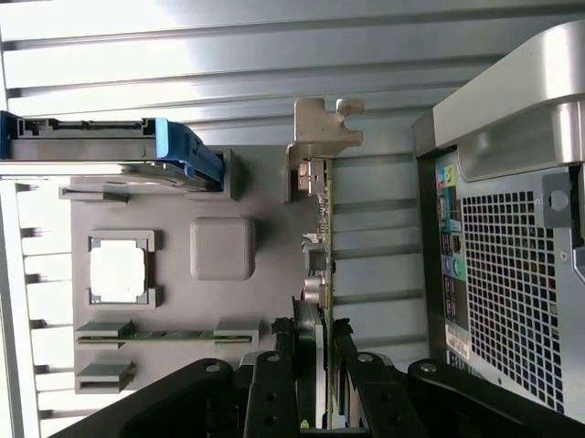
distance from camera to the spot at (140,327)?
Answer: About 12.0 in.
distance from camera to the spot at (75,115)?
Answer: About 12.2 in.
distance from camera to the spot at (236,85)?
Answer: About 12.1 in.
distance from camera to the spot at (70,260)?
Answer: About 12.2 in.
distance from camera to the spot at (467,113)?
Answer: About 8.3 in.
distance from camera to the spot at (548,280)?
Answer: About 6.9 in.
